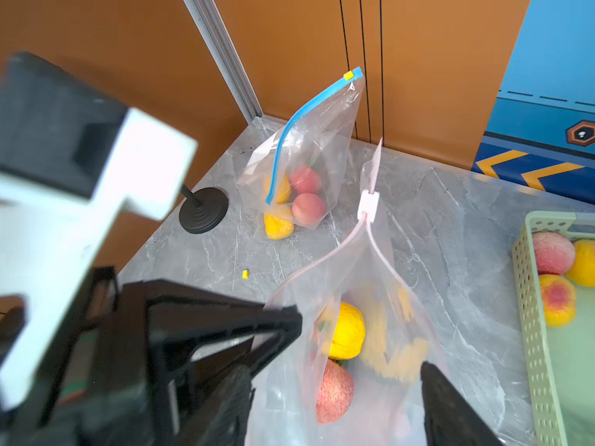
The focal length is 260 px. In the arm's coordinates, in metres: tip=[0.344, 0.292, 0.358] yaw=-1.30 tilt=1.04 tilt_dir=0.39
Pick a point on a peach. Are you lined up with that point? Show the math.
Peach: at (553, 247)
Where the gripper would land if lowered straight down: (380, 403)
Offset right in the image ≈ 0.260 m
Offset up in the image ≈ 0.176 m
Image right, in the arm's axes = (cos(yaw), sin(yaw)) = (cos(-1.30), sin(-1.30)) = (0.267, -0.964)
Image up, in the arm's axes = (-sin(yaw), cos(yaw)) = (0.964, 0.267)
Move = offset right × image right + offset up × image up = 0.260 × (0.267, -0.964) + 0.176 × (0.964, 0.267) = (0.239, -0.204) m
New position = tip + move = (0.344, 0.292) + (0.239, -0.204) = (0.583, 0.088) m
Length of the move = √(0.239² + (-0.204)²) = 0.314 m
Lined up (within 0.02 m)? 0.314 ≥ 0.02, so no
